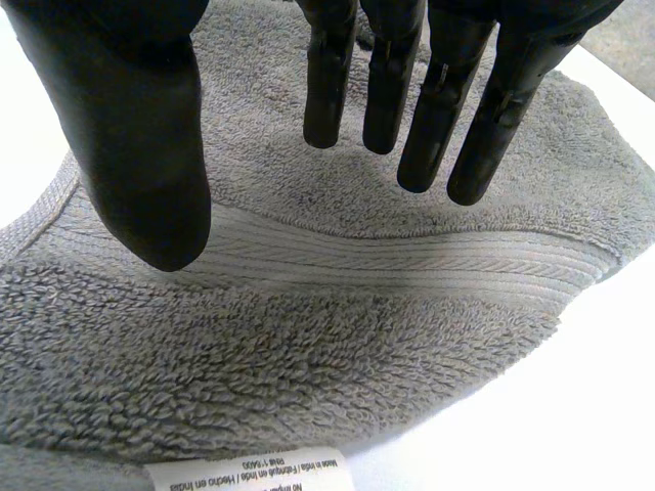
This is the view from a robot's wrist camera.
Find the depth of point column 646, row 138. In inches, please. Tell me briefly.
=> 17.5 in or so.
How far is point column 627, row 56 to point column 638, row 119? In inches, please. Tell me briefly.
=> Roughly 8.6 in.
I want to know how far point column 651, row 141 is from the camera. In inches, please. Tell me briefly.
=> 17.6 in.
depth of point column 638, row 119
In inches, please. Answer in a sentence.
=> The depth is 19.4 in.
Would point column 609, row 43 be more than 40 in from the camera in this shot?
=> no
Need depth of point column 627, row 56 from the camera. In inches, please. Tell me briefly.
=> 24.9 in from the camera.
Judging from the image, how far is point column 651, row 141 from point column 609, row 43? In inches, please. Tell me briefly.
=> About 12.2 in.
